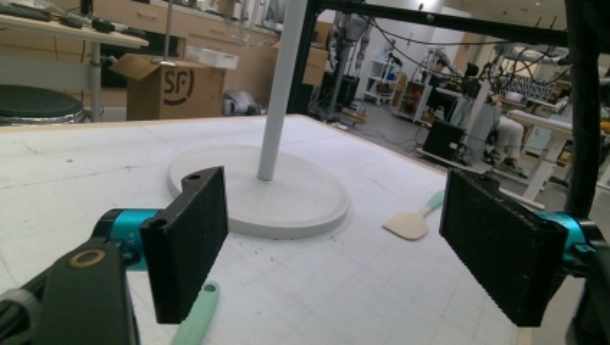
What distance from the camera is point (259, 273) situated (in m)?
0.238

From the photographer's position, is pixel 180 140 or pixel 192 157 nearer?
pixel 192 157

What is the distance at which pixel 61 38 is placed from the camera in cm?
174.2

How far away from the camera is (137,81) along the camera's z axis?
1.727m

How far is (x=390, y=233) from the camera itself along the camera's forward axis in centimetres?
34.4

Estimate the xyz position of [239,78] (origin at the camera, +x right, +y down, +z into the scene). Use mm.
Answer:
(-664, -949, 3156)

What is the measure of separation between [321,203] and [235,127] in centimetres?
28.2

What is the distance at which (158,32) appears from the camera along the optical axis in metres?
2.426

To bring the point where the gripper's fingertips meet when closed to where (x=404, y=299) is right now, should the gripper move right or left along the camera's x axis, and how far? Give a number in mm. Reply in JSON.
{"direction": "right", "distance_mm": 71}

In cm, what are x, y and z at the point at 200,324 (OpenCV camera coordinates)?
(-6.1, 8.9, 18.2)

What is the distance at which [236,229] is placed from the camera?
0.911 feet

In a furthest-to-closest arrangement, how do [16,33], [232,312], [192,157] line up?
[16,33], [192,157], [232,312]

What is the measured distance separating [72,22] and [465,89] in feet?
10.967

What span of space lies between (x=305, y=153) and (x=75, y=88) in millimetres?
1769

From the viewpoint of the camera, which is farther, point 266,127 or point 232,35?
point 232,35

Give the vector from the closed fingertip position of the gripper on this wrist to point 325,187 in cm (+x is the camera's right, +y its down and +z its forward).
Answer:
(1.6, 1.2, 27.3)

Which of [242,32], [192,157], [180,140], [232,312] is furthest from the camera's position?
[242,32]

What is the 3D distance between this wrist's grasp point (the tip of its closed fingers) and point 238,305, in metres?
0.134

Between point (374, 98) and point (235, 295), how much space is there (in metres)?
5.076

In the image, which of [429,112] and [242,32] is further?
[429,112]

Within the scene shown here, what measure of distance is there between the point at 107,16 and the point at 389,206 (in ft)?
8.117

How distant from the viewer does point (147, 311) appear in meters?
0.186

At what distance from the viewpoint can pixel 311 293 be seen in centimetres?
23.2

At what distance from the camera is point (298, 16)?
0.994 feet

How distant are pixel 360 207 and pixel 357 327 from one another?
7.31 inches

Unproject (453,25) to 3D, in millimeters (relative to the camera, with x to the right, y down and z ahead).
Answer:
(498, -493, 1039)

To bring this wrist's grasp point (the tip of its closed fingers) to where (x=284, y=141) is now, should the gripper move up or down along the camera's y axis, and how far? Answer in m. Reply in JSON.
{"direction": "up", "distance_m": 0.061}
